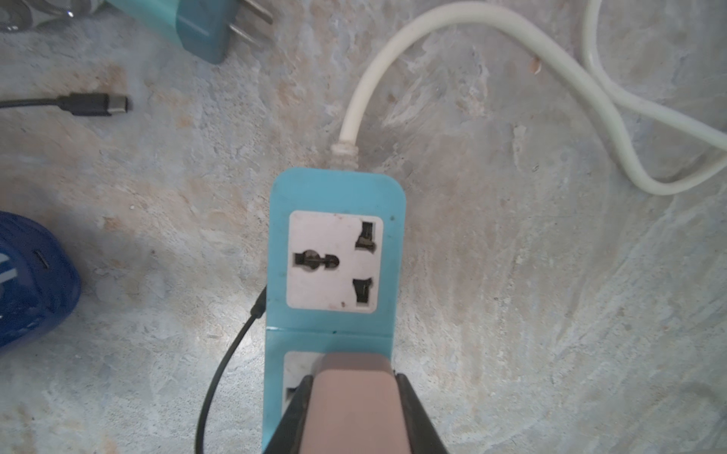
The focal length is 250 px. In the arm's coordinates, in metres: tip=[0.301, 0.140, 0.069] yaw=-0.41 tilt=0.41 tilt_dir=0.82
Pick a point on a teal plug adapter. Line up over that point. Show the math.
Teal plug adapter: pixel (195, 24)
Spot straight below the gripper: (340, 324)
Offset right in the picture ≈ -0.059 m
Offset up in the picture ≈ 0.127 m
Picture right, in the arm's axes = (cos(yaw), sin(yaw)) = (cos(-0.41), sin(-0.41)) = (0.917, -0.399)
Picture up, in the arm's axes = (-sin(yaw), cos(yaw)) = (0.399, 0.917)
Move = offset right × picture right + offset up × picture up = -0.059 × (0.917, -0.399) + 0.127 × (0.399, 0.917) = (-0.003, 0.140) m
New position = tip + move = (0.301, 0.140) + (-0.003, 0.140) = (0.298, 0.280) m
Length of the move = √((-0.003)² + 0.140²) = 0.140 m
Already lined up (within 0.02 m)? 0.140 ≥ 0.02, so no
